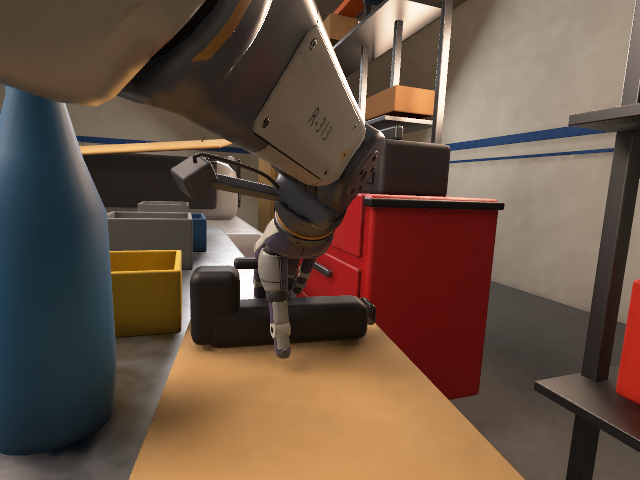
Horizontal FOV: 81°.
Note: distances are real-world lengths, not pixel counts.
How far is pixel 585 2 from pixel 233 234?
3913 millimetres

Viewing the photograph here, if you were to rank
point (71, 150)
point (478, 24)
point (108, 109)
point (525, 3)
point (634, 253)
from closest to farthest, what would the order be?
point (71, 150)
point (634, 253)
point (525, 3)
point (478, 24)
point (108, 109)

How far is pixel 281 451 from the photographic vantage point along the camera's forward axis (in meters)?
0.260

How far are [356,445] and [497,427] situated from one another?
1759 millimetres

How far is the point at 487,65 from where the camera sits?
15.062ft

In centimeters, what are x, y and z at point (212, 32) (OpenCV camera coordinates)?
(-2.5, -4.8, 8.6)

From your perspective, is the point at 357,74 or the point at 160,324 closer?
the point at 160,324

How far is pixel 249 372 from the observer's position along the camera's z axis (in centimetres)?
36.7

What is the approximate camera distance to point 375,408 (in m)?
0.315

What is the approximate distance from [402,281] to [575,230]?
312.2 centimetres

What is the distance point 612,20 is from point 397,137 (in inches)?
123.65

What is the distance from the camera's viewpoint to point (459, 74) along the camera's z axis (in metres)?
5.059

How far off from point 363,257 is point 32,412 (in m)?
1.103

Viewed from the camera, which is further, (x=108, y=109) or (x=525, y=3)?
(x=108, y=109)

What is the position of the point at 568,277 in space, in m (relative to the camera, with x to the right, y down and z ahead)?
(2.418, 0.365, 3.641)

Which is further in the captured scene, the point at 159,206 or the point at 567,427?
the point at 567,427

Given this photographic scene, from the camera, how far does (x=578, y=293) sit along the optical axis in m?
3.550

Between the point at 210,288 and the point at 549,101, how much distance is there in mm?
4455

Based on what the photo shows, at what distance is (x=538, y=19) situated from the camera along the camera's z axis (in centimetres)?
392.6

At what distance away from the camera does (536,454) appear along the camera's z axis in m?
1.520

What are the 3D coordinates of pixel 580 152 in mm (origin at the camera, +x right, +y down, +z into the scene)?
(2435, -818, 3499)

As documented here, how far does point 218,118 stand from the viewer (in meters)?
0.115

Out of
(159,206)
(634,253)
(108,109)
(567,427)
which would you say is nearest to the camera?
(159,206)
